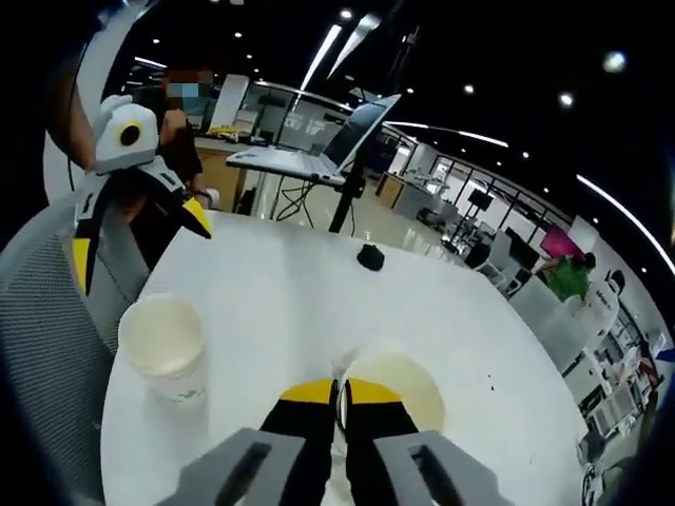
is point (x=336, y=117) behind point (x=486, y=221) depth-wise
yes

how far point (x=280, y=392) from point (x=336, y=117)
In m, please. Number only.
6.47

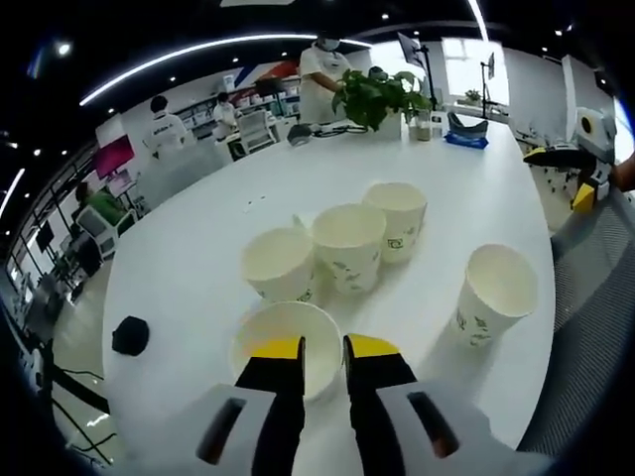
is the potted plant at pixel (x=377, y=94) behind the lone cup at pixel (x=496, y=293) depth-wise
yes

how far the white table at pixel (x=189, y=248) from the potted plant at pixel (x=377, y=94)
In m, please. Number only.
0.72

